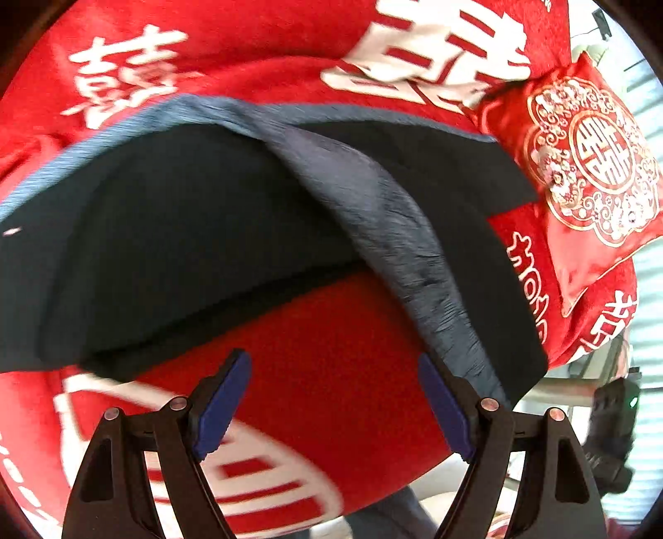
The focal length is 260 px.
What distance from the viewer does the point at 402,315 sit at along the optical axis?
0.168 metres

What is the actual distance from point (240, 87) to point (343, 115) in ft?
0.362

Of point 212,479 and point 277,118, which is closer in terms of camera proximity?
point 212,479

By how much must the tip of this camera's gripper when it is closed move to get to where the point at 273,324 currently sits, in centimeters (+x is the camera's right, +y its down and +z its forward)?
(-3.4, -1.0, 1.5)

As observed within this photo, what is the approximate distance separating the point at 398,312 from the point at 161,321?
0.494 ft

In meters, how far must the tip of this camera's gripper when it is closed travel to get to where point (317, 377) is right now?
0.025

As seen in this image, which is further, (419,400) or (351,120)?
(351,120)

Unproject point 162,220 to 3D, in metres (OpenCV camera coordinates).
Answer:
(-0.111, -0.040, 0.136)

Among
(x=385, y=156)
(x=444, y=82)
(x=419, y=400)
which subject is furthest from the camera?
(x=444, y=82)

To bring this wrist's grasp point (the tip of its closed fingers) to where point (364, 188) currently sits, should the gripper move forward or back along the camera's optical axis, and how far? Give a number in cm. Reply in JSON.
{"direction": "forward", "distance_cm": 3.2}

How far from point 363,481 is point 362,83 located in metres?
0.409

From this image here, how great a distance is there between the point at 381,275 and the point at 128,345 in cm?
16.7

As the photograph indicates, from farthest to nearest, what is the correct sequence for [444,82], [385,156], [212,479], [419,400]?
[444,82] → [385,156] → [419,400] → [212,479]

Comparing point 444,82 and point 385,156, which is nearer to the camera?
point 385,156

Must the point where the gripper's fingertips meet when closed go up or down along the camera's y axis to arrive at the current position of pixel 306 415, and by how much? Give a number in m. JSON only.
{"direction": "down", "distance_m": 0.042}

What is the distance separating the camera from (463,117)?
1.046ft

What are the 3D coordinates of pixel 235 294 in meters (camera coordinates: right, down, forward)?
(-0.056, 0.007, 0.141)

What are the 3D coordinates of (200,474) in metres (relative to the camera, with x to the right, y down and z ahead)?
(-0.034, 0.049, 0.045)

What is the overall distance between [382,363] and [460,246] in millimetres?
107

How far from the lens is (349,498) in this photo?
0.394 feet

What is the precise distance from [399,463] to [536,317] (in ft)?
0.805

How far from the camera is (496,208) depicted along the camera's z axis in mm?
245

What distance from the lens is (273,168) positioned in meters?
0.165

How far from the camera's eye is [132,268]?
0.124 meters

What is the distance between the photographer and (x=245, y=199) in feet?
0.505

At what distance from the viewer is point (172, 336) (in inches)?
4.96

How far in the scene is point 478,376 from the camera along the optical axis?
15.6 cm
